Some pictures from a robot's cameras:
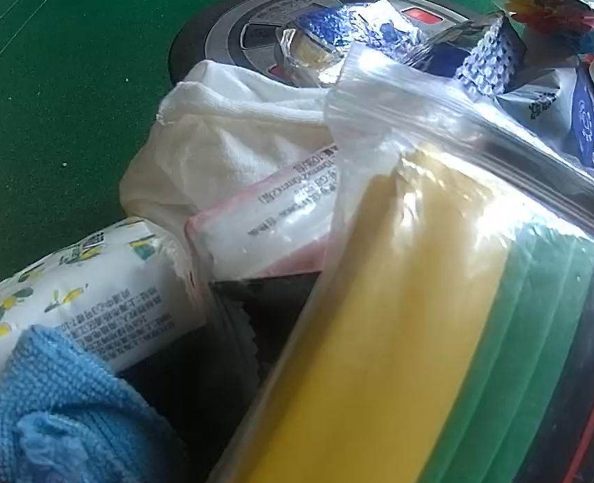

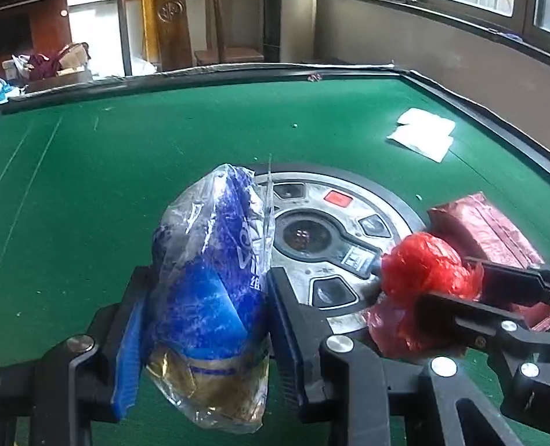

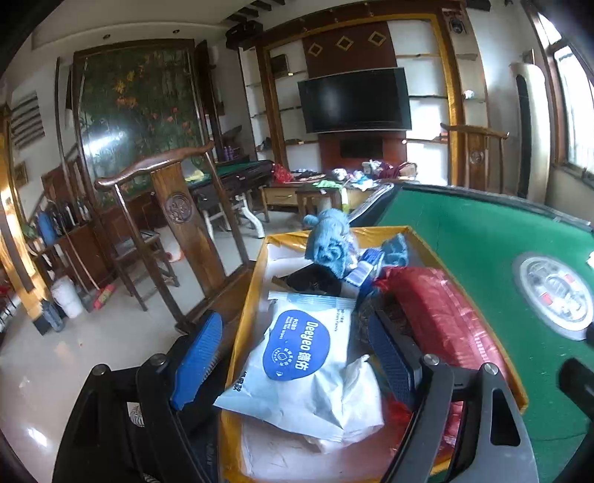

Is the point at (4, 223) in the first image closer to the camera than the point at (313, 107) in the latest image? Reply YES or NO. YES.
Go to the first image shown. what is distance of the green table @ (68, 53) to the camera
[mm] 241
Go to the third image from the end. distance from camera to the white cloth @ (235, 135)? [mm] 95
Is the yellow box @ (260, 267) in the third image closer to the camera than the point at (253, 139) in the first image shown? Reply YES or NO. NO.
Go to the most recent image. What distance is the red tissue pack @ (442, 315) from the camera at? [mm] 140
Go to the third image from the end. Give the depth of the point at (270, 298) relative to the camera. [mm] 68
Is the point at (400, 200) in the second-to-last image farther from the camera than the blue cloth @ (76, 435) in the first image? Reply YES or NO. YES.
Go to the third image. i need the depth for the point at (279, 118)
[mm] 2663
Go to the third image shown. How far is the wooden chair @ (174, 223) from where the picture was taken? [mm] 635
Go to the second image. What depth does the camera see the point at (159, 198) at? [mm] 320
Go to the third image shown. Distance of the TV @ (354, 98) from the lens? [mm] 1976
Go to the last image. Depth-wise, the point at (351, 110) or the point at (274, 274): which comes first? point at (274, 274)
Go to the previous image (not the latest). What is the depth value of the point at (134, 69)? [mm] 1931
